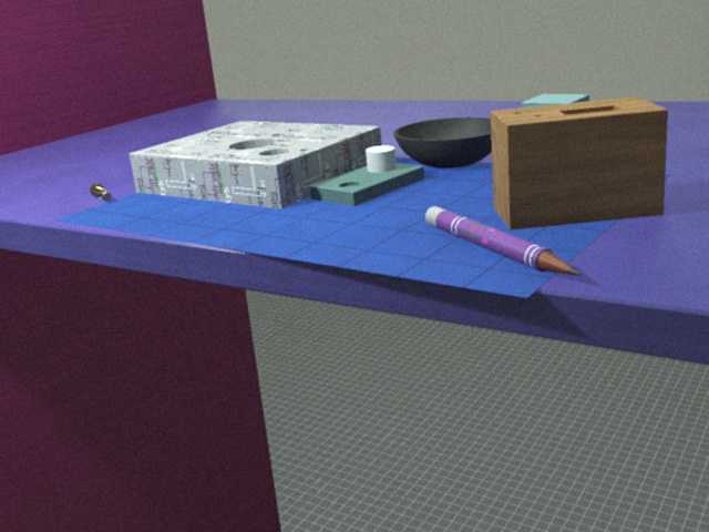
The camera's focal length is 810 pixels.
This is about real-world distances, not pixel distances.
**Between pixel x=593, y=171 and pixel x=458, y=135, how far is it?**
0.251 metres.

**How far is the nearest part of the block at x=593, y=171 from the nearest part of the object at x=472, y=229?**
0.025 metres.

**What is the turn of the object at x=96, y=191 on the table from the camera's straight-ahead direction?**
30°.

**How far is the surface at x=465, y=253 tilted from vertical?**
90°.

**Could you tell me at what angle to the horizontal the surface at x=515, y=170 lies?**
90°.

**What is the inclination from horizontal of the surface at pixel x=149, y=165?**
90°.

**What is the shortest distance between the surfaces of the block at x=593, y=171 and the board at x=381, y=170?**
0.099 metres.

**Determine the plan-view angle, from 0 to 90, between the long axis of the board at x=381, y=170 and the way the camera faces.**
44°.

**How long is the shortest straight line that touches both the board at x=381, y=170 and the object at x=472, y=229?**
0.083 metres.

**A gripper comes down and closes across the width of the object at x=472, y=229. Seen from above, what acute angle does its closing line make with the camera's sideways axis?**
25°.

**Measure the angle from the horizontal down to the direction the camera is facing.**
20°.

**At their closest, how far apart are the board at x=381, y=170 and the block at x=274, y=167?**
0.006 metres.

